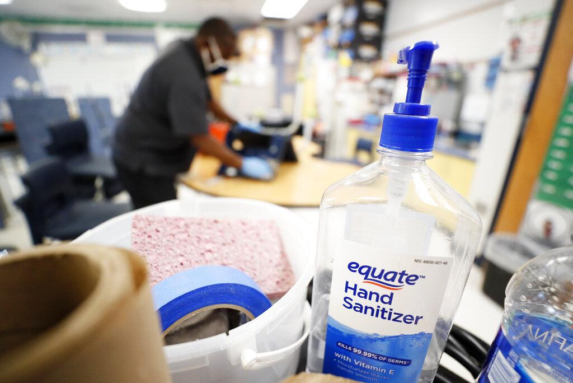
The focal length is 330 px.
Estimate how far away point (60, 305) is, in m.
0.16
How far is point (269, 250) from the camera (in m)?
0.34
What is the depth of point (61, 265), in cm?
15.5
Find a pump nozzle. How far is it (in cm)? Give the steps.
Pixel: (416, 67)
Edges: (411, 102), (421, 41)
Apparent size = √((421 - 411)² + (102 - 41)²) = 62 px
True size ≈ 4.2 cm
Depth = focal length · true size / apparent size = 330 · 4.2 / 62 = 22.4 cm
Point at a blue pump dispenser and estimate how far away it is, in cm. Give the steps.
Pixel: (412, 112)
Edges: (405, 150), (421, 41)
Apparent size = √((421 - 405)² + (150 - 41)²) = 110 px
True size ≈ 7.7 cm
Depth = focal length · true size / apparent size = 330 · 7.7 / 110 = 23.1 cm
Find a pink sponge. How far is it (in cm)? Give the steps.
Pixel: (214, 248)
Edges: (131, 234), (288, 262)
Apparent size = √((288 - 131)² + (262 - 234)²) = 159 px
True size ≈ 15.6 cm
Depth = focal length · true size / apparent size = 330 · 15.6 / 159 = 32.4 cm
